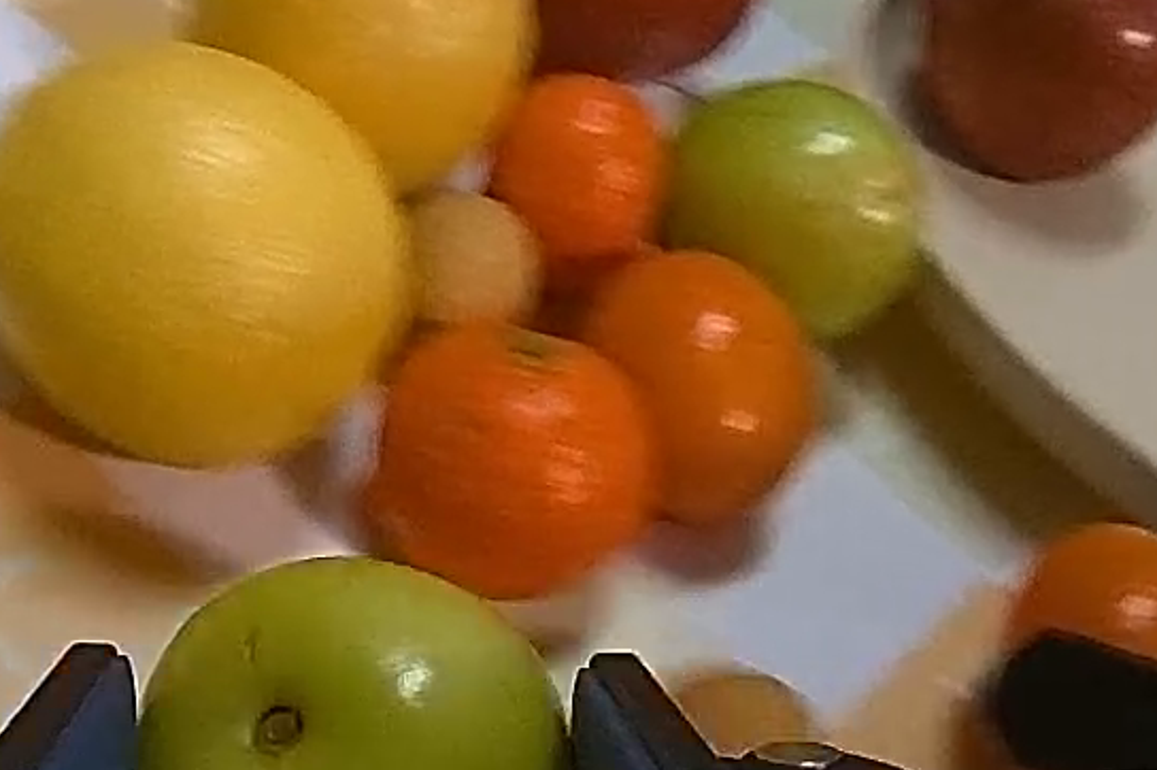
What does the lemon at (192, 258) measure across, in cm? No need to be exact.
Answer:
Somewhere near 6 centimeters.
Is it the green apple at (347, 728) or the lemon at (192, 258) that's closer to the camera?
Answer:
The green apple, it seems.
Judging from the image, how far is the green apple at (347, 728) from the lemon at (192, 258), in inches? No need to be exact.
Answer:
roughly 3 inches
